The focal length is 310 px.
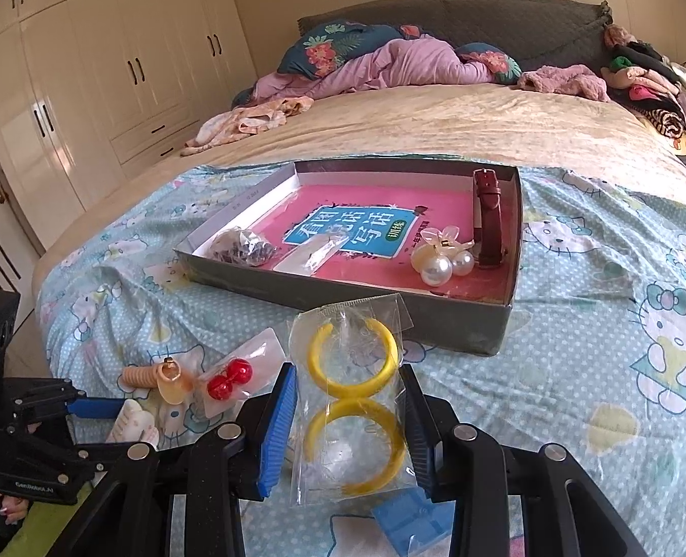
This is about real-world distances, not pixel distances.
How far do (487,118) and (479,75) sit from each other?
2.660 feet

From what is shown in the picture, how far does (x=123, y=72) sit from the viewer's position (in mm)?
1429

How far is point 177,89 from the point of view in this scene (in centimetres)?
186.8

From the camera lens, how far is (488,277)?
213 mm

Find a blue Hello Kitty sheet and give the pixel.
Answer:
(627, 367)

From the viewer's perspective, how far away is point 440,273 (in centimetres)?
20.8

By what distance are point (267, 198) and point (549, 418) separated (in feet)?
1.251

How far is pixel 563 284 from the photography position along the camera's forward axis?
7.64 inches

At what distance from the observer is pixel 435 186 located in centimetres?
34.3

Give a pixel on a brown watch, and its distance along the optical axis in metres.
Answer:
(487, 215), 0.194 metres

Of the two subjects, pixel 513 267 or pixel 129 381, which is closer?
pixel 513 267

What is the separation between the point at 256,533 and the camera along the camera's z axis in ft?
0.391

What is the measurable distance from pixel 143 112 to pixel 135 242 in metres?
2.059

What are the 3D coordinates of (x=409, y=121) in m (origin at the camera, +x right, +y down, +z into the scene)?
(0.146, -0.348, 0.617)

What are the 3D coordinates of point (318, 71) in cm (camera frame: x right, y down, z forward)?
(-11.7, -96.8, 121.6)

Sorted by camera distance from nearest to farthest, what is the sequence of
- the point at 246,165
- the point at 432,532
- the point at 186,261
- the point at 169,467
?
the point at 169,467 < the point at 432,532 < the point at 186,261 < the point at 246,165

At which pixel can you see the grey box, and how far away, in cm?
(456, 323), 16.6 cm

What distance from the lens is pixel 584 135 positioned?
0.474 m

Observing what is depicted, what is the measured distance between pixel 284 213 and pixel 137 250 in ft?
0.875
